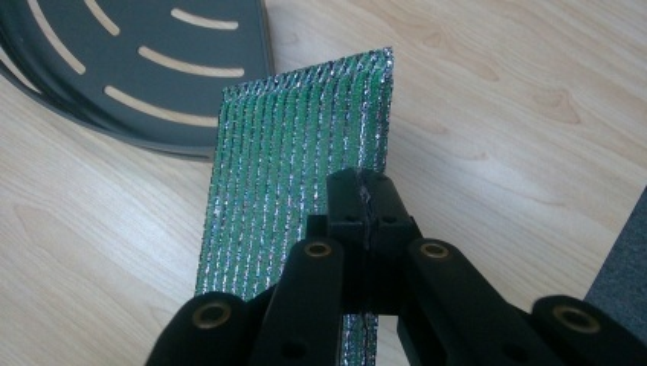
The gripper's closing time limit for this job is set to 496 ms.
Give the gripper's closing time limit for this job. The gripper's closing time limit is 496 ms.
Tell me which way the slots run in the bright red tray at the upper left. The tray at the upper left is dark grey or black, not bright red, and its slots curve roughly along its rounded edge.
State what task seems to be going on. The gripper seems to be picking up or placing a shiny green ribbed pad beside a dark slotted tray.
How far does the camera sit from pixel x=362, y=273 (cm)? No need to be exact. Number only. 8
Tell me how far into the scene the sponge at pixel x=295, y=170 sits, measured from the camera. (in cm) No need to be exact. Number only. 14
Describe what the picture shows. A black gripper is over a shiny green and silver ribbed pad on a light wood-grain surface, with part of a dark slotted tray at the upper left.
